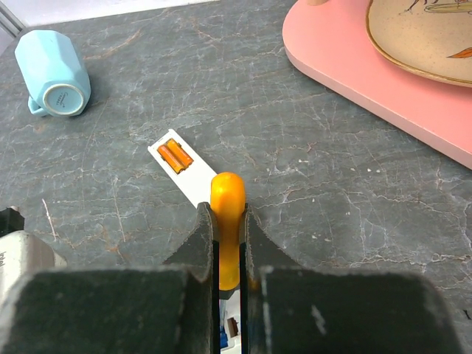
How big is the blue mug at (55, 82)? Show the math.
True size ≈ 12.1 cm
Endpoints: (42, 30), (64, 115)
Size in the image = √((64 - 42)² + (115 - 30)²) = 88 px
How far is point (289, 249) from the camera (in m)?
0.236
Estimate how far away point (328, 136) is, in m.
0.278
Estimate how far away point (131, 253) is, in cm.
27.5
